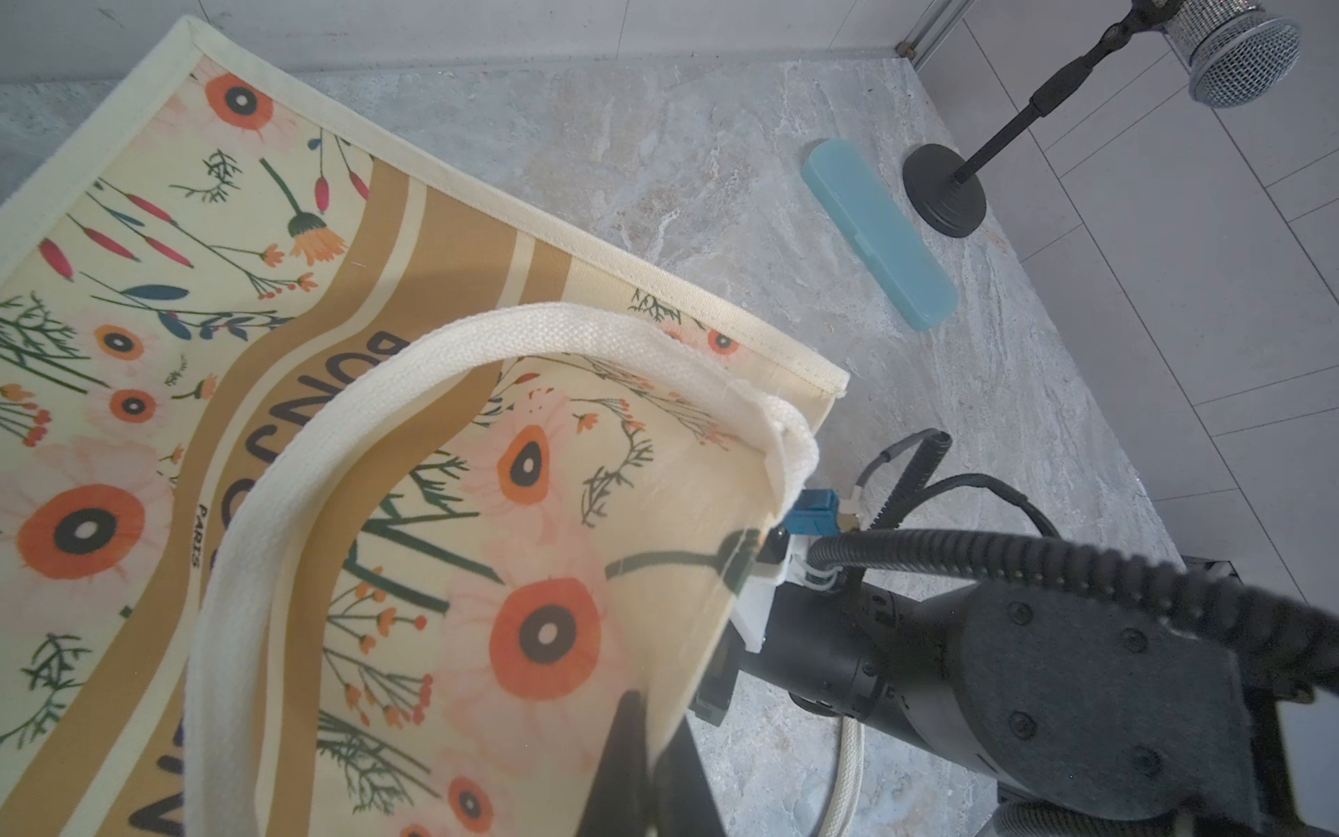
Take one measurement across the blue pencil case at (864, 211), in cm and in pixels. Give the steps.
Real size ≈ 22.3 cm
Opposite edges: (815, 143), (943, 320)
Size in pixels = √((943 − 815)² + (320 − 143)²) = 218 px
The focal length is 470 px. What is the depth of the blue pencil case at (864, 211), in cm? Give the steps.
Depth = focal length × real size / size in pixels = 470 × 22.3 / 218 = 48.1 cm
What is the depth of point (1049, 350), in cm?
56.3
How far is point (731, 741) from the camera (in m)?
0.323
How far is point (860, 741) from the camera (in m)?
0.350
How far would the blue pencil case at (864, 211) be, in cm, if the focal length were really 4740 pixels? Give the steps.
Depth = focal length × real size / size in pixels = 4740 × 22.3 / 218 = 484.9 cm
